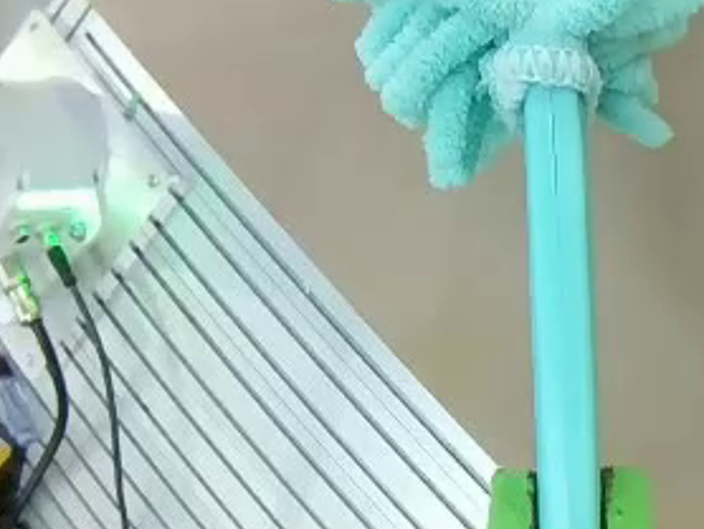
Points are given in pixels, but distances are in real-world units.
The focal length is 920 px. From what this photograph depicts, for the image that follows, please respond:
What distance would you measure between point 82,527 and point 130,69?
402mm

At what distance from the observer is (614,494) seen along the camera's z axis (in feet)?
0.426

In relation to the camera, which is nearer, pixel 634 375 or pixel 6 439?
pixel 634 375

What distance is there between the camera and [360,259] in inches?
19.72

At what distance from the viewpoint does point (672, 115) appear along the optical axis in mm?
423

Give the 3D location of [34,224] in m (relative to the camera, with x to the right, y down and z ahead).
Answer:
(-0.256, -0.031, 0.704)

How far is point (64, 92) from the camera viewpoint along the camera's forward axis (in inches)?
29.16

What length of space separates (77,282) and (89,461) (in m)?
0.158

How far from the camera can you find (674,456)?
42.6 centimetres

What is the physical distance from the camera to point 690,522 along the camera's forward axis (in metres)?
0.422

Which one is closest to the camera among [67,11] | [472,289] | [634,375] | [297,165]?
[634,375]

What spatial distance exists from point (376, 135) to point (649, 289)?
169mm

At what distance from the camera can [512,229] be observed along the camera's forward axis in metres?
0.461

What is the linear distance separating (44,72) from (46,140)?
112 millimetres

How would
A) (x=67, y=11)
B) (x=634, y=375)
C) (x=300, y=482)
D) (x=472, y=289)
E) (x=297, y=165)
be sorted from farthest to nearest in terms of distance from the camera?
(x=67, y=11) > (x=300, y=482) > (x=297, y=165) > (x=472, y=289) > (x=634, y=375)

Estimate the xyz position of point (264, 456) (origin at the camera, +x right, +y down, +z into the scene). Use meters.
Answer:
(-0.070, 0.147, 0.694)

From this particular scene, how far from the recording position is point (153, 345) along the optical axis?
29.08 inches

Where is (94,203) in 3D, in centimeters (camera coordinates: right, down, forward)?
(-21.3, -4.9, 73.4)

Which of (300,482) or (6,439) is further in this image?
(6,439)

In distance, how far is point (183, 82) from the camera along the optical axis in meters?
0.554

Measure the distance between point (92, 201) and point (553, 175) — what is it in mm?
649

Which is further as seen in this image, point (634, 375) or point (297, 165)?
point (297, 165)

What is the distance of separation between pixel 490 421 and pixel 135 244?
383mm
